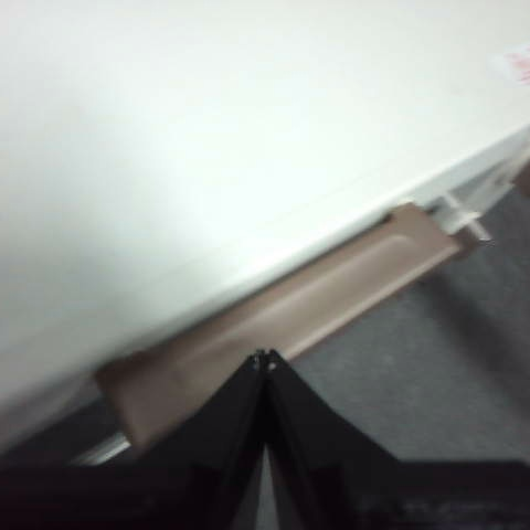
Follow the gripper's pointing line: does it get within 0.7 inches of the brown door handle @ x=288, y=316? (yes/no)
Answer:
yes
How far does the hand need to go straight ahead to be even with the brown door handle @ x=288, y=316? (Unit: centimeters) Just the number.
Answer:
4
